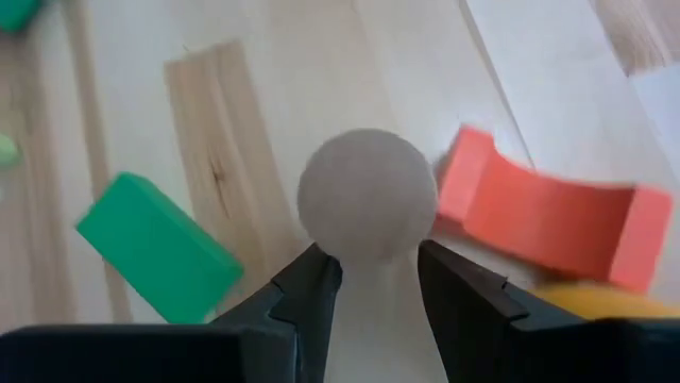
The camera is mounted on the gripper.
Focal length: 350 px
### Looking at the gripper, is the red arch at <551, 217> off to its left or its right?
I'd say right.

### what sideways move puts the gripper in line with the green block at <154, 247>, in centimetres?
It's 8 cm to the left.

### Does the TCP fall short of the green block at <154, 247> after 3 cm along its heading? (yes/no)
no

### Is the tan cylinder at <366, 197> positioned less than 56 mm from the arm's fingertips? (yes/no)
yes

